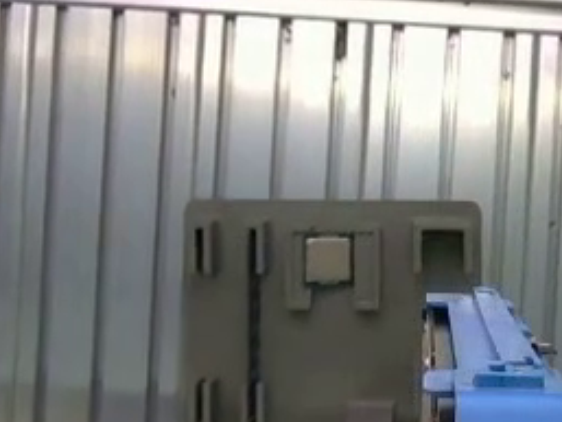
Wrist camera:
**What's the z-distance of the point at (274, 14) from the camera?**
I'd say 62.4 cm.

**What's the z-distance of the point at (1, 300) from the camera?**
I'd say 66.0 cm.

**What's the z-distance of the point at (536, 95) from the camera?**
I'd say 59.6 cm.

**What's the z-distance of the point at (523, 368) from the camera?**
I'd say 13.9 cm.

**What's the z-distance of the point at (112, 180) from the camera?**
I'd say 64.6 cm.

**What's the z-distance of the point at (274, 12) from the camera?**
I'd say 62.4 cm.

